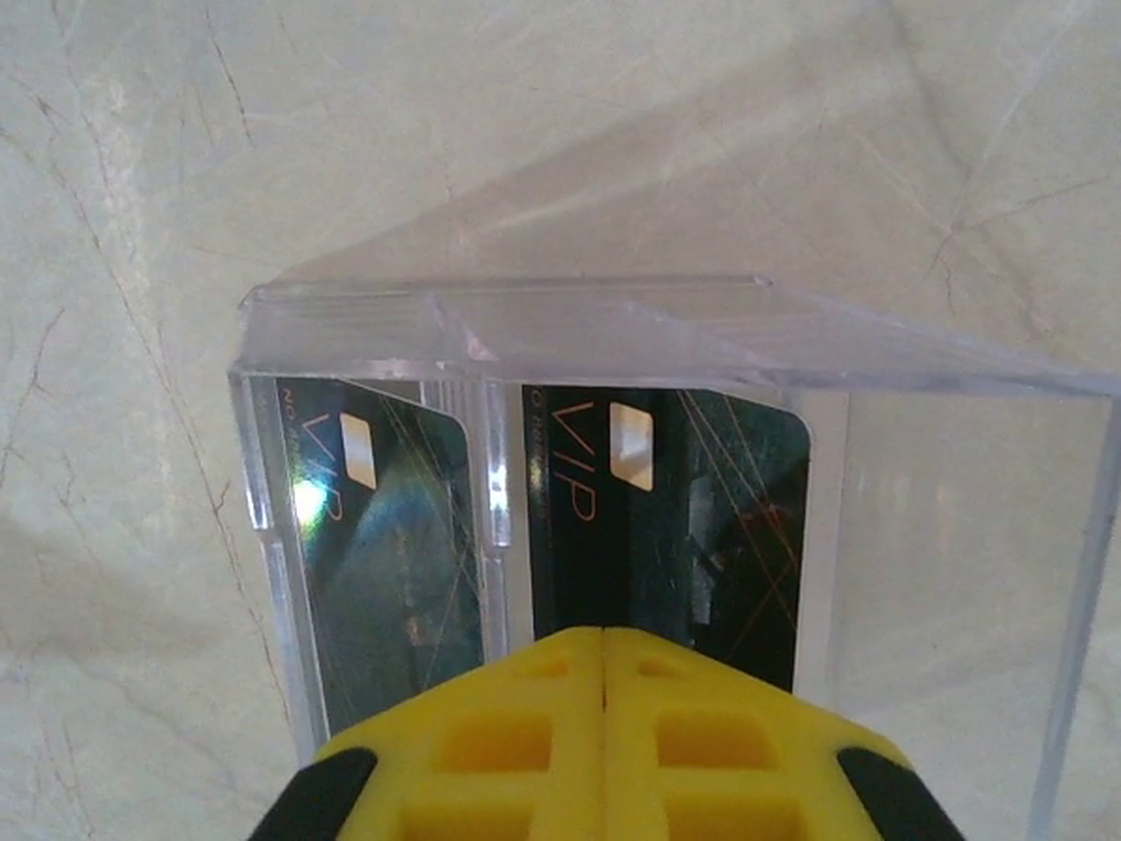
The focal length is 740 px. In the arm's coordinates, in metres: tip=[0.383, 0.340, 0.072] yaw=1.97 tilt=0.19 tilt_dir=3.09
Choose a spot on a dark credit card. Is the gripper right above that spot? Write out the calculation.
Dark credit card: pixel (665, 492)
Spot straight below the gripper: (593, 598)
Gap right in the image ≈ 0.010 m
Gap up in the image ≈ 0.016 m
Image right, in the arm's axes = (cos(yaw), sin(yaw)) = (cos(1.97), sin(1.97)) = (-0.389, 0.921)
Image up, in the arm's axes = (-sin(yaw), cos(yaw)) = (-0.921, -0.389)
Move = gap right × image right + gap up × image up = 0.010 × (-0.389, 0.921) + 0.016 × (-0.921, -0.389) = (-0.019, 0.003) m
Target = tip + move = (0.383, 0.340) + (-0.019, 0.003) = (0.364, 0.343) m
Distance to move = √((-0.019)² + 0.003²) = 0.019 m
Lined up (within 0.02 m)? 0.019 < 0.02, so yes
